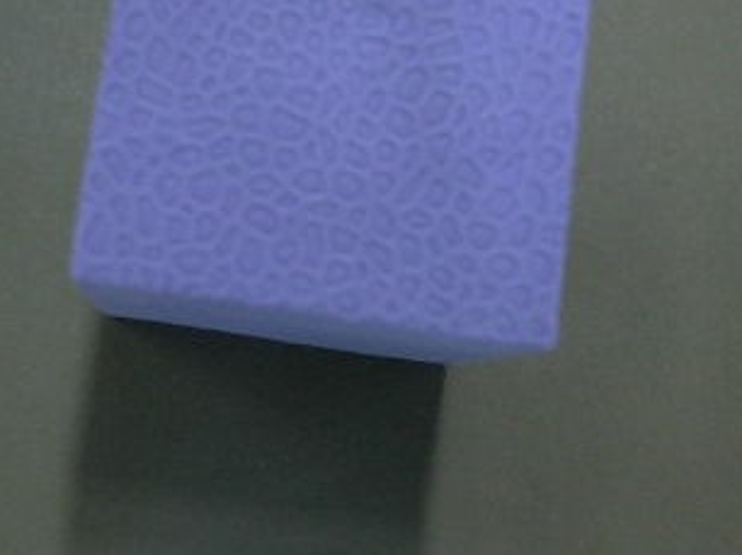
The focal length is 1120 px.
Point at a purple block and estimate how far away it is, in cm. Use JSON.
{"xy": [345, 146], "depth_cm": 13.9}
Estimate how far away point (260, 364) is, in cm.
19.5
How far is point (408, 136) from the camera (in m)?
0.139
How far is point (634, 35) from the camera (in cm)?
20.5
